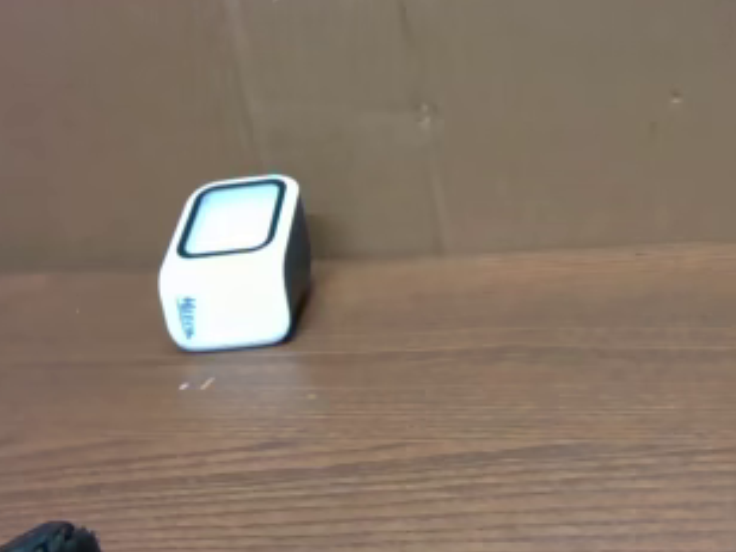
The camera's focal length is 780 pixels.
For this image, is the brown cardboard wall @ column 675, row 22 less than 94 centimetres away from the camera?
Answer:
Yep.
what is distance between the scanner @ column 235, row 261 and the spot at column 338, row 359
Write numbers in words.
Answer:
Ten centimetres.
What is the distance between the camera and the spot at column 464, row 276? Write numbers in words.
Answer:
Sixty-one centimetres.
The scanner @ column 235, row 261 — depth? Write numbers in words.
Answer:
Fifty-five centimetres.
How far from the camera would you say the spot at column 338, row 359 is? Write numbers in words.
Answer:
Fifty-three centimetres.
